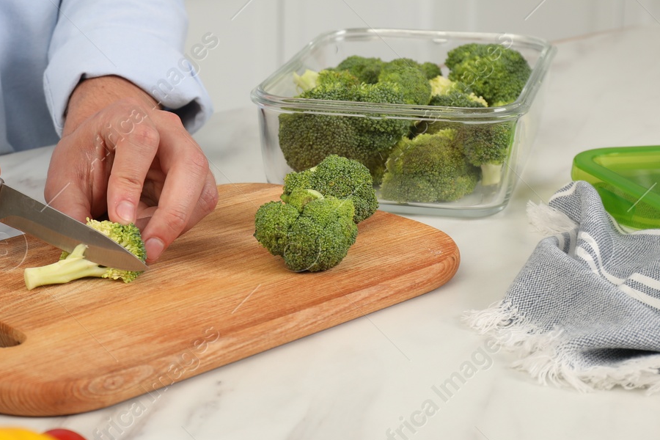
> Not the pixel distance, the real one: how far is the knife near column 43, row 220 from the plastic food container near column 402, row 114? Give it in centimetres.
~24.3 centimetres
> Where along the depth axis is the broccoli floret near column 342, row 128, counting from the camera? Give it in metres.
I'd estimate 0.993 metres.
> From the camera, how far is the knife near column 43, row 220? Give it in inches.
Around 35.9 inches.
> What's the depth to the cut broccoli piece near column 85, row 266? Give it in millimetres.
About 901 millimetres from the camera.
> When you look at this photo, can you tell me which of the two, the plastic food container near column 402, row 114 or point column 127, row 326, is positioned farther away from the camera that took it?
The plastic food container near column 402, row 114.
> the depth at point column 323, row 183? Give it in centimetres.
Around 94.7 centimetres.
